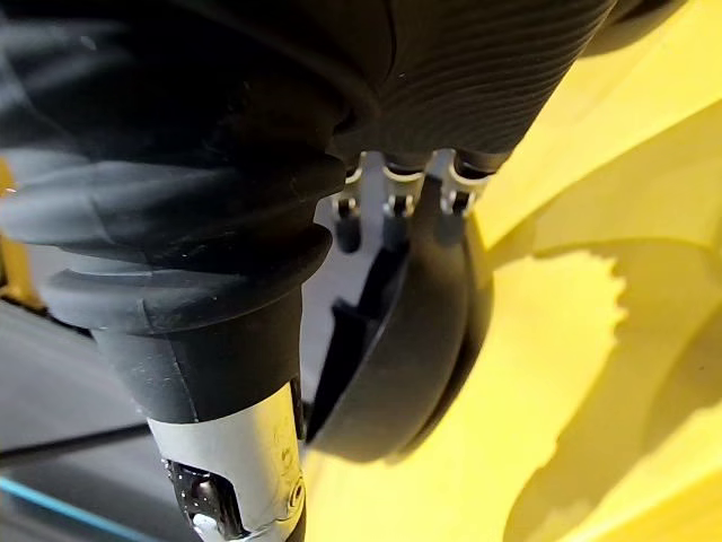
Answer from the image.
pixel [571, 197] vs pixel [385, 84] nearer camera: Pixel [385, 84].
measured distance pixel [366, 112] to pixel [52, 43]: 4.6cm.
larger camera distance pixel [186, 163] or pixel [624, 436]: Pixel [624, 436].
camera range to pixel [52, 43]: 3.6cm.
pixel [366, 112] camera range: 6.5cm.
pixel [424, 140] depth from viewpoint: 8.4cm.
